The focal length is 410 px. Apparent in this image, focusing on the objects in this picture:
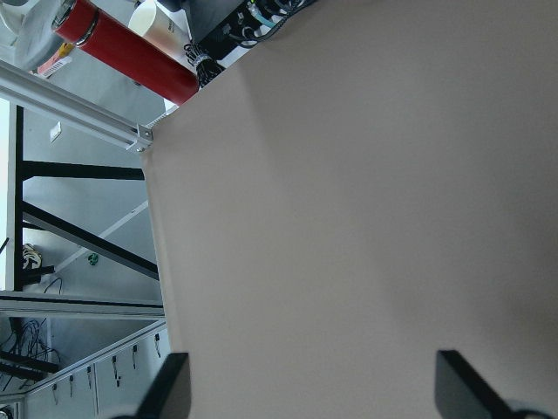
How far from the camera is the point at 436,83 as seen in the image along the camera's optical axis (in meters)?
0.407

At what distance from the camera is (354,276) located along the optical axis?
1.302ft

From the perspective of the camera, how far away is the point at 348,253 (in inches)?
16.05

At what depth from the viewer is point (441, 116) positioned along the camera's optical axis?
394 millimetres

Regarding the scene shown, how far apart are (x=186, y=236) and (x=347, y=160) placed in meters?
0.241

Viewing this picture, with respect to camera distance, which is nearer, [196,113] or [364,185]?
[364,185]

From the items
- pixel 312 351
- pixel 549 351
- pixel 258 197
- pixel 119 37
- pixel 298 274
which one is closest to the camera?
pixel 549 351

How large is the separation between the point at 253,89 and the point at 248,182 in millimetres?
130

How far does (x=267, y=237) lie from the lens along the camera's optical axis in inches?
18.46

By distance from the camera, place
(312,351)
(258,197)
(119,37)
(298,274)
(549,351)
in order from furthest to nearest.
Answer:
(119,37) → (258,197) → (298,274) → (312,351) → (549,351)

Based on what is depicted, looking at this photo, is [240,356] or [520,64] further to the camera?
[240,356]

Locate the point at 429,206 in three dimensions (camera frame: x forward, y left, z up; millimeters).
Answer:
(376, -139, 5)

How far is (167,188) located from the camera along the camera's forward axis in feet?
1.922

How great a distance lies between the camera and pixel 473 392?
0.108 m

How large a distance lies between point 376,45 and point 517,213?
239 mm

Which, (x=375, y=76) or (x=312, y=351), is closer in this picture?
(x=312, y=351)

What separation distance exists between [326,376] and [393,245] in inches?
5.47

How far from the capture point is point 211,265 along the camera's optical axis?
50.4 cm

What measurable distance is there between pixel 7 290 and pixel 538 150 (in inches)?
43.35

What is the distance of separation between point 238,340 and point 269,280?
0.074 m

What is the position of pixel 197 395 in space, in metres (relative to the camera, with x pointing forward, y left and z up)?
(0.461, 0.093, -0.209)

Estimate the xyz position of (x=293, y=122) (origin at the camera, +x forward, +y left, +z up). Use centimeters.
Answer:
(49.2, -1.7, 10.8)

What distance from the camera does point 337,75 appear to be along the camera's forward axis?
0.472m
